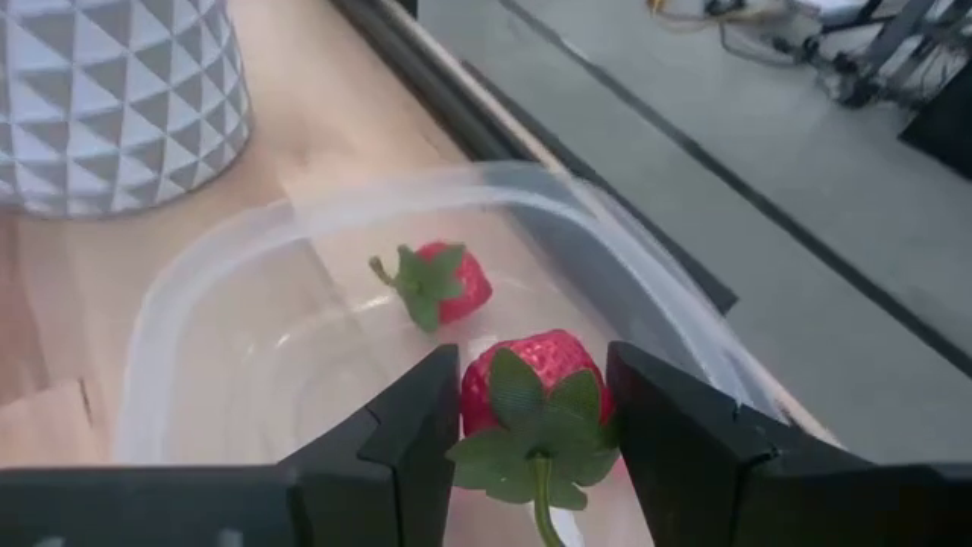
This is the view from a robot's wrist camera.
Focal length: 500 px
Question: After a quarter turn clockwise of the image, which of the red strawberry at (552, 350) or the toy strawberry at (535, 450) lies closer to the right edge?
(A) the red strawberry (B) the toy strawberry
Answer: A

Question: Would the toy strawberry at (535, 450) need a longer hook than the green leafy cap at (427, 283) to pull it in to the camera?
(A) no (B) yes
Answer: A

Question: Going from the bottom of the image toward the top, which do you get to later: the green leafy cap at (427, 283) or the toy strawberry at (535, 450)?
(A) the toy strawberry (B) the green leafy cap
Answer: B

